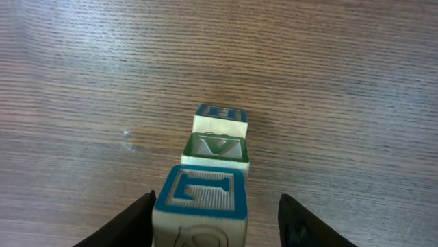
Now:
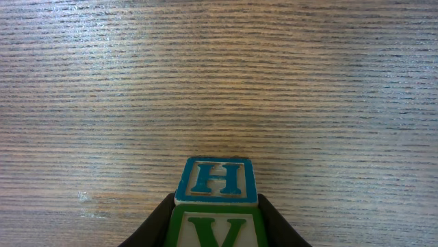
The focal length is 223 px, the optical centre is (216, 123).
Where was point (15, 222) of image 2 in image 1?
[66, 150]
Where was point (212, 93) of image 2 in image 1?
[234, 58]
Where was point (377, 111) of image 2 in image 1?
[342, 80]
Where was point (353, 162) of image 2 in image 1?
[325, 117]
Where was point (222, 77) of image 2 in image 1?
[242, 47]
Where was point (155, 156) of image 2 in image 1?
[187, 101]
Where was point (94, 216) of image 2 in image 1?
[130, 149]
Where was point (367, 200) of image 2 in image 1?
[334, 149]
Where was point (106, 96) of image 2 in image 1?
[161, 53]
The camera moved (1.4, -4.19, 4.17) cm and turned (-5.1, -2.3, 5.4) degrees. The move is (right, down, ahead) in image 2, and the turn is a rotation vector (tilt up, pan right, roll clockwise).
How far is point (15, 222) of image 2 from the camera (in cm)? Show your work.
Match in image 1: (66, 150)
Lens distortion: small
With the camera's turn undone = (66, 150) rotated by (5.1, 2.3, -5.4) degrees = (82, 143)
Shift in y = 143 - 222 = -79 px
Pixels from centre = 143 - 123 = 20 px
Depth = (focal length * move down - pixels from centre * move ahead) / shift = (223 * (-4.19) - 20 * 4.17) / (-79) = (-934.37 - 83.4) / (-79) = -1017.77 / (-79) = 12.9 cm
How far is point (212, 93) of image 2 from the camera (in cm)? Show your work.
Match in image 1: (234, 58)
Lens distortion: small
With the camera's turn undone = (234, 58) rotated by (5.1, 2.3, -5.4) degrees = (236, 34)
Shift in y = 34 - 93 = -59 px
Pixels from centre = 34 - 123 = -89 px
Depth = (focal length * move down - pixels from centre * move ahead) / shift = (223 * (-4.19) - (-89) * 4.17) / (-59) = (-934.37 - (-371.13)) / (-59) = -563.24 / (-59) = 9.5 cm
